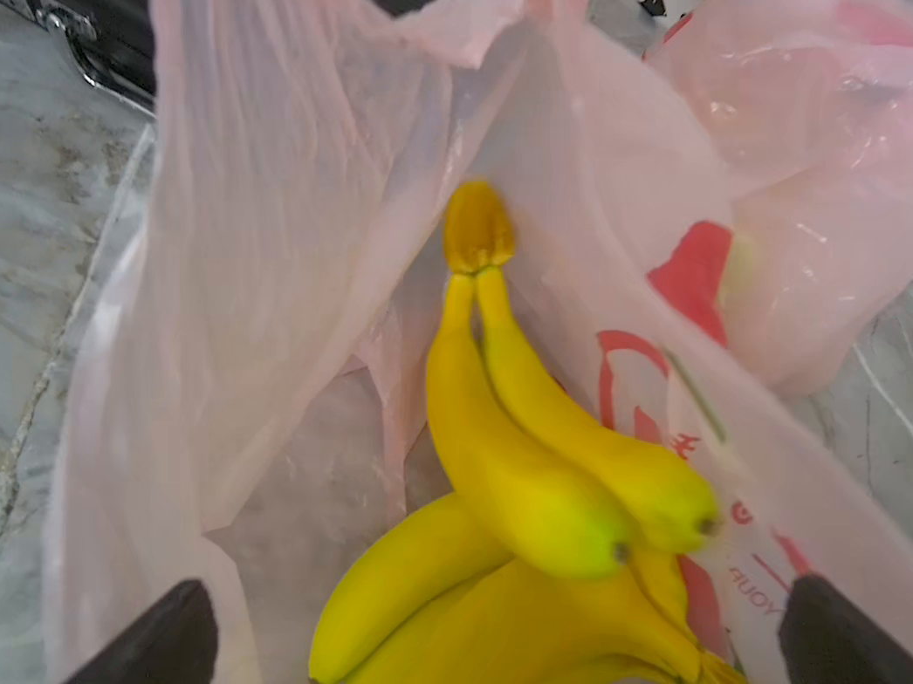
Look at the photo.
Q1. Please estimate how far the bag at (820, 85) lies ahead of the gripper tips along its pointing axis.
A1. Approximately 8.4 inches

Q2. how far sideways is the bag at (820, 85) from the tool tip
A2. Right 5.6 inches

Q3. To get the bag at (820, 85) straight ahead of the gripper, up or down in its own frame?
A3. Up

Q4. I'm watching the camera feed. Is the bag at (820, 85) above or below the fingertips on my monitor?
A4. Above

